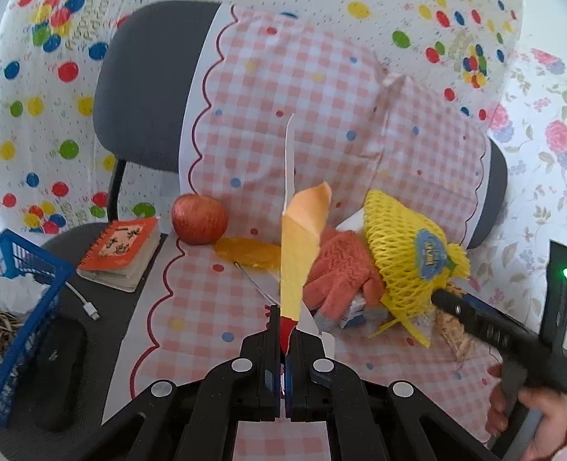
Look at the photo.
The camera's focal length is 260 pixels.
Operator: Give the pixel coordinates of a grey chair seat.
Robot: (70, 242)
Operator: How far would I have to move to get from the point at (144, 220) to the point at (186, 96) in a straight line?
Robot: 173 mm
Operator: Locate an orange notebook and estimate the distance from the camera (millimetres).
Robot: (122, 252), 240 mm
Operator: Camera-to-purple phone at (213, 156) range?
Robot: No purple phone in view, so I can't say.
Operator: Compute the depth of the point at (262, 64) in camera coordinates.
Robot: 292 mm
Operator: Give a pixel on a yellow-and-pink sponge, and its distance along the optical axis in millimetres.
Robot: I'd need a view that shows the yellow-and-pink sponge, and this one doesn't.
